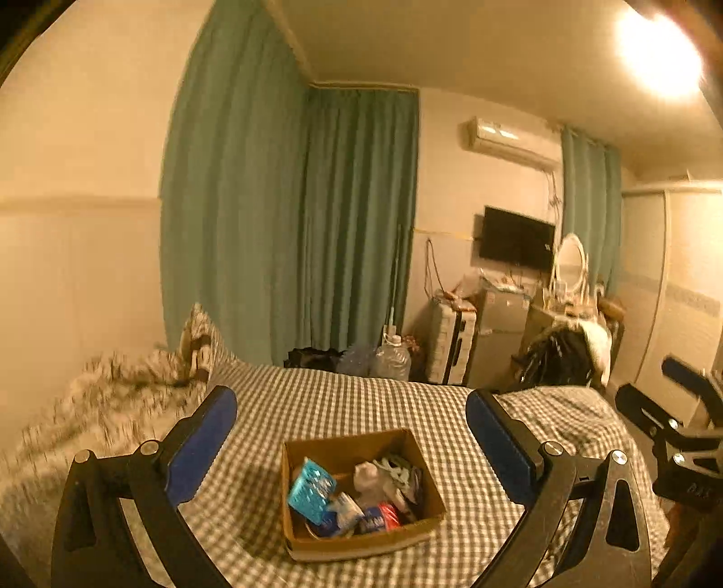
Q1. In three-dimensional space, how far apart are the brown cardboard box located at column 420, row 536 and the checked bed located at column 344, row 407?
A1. 0.375 metres.

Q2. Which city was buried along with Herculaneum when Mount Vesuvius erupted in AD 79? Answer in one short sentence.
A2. The city of Pompeii was buried along with Herculaneum.

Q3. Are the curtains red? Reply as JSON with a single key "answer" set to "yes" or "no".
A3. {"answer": "no"}

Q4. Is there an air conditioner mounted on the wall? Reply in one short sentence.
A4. Yes, there is a white air conditioner high on the wall.

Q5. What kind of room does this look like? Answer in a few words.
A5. A bedroom

